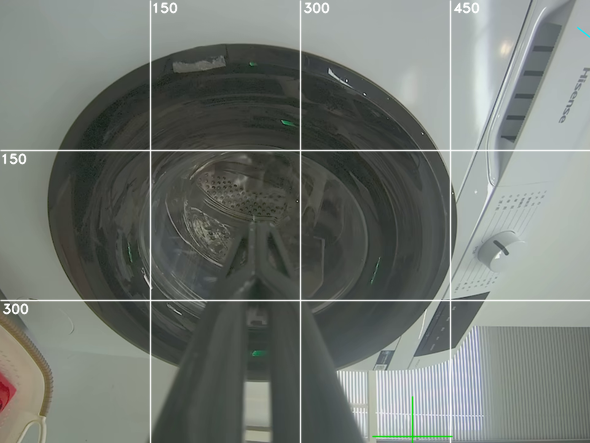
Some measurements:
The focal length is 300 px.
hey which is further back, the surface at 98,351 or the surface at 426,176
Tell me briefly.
That would be the surface at 98,351.
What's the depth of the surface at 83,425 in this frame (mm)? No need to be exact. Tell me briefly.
I'd say 727 millimetres.
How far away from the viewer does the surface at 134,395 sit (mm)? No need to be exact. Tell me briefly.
Its depth is about 979 millimetres.
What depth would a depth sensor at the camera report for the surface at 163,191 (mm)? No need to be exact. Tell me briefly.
366 millimetres or so.
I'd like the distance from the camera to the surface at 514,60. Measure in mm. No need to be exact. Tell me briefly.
About 304 millimetres.
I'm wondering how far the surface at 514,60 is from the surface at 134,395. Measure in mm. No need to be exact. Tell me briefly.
1263 millimetres or so.
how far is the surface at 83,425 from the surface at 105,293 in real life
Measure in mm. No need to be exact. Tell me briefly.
Just about 613 millimetres.
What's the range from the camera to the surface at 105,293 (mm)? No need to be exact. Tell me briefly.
I'd say 401 millimetres.
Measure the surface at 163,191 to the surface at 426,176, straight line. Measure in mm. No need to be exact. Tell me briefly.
roughly 304 millimetres
